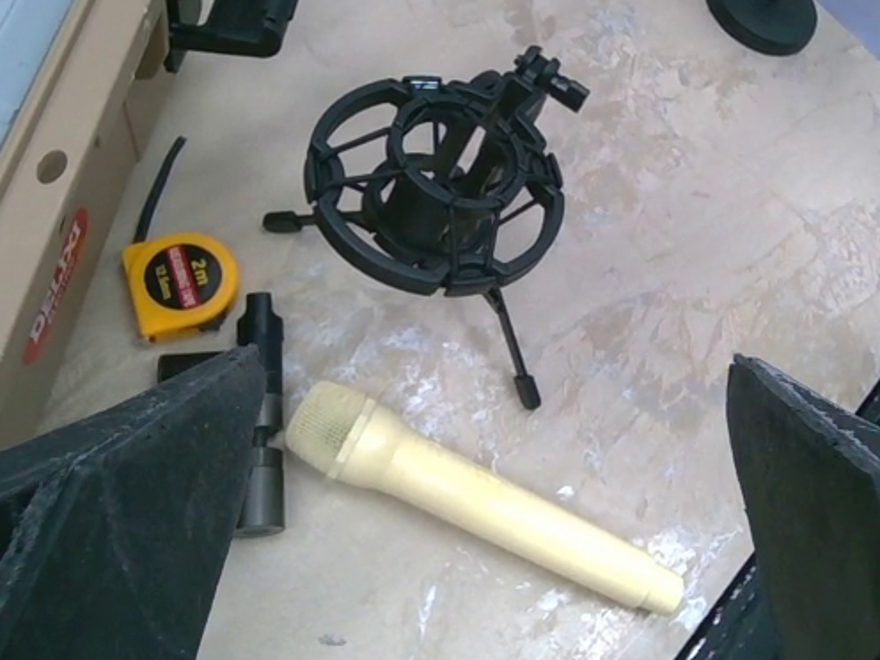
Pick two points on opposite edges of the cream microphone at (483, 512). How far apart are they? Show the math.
Physical span ≈ 23.1 cm
Edge pixels: (297, 408), (665, 614)
Apparent span = sqrt((665 - 297)^2 + (614 - 408)^2) = 422 px
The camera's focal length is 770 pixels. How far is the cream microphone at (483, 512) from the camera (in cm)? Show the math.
Distance = focal length * physical span / apparent span = 770 * 23.1 / 422 = 42.1 cm
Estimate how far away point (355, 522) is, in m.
0.411
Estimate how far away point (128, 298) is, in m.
0.426
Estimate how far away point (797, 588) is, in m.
0.108
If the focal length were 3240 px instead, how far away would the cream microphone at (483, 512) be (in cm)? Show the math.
Distance = focal length * physical span / apparent span = 3240 * 23.1 / 422 = 177.4 cm
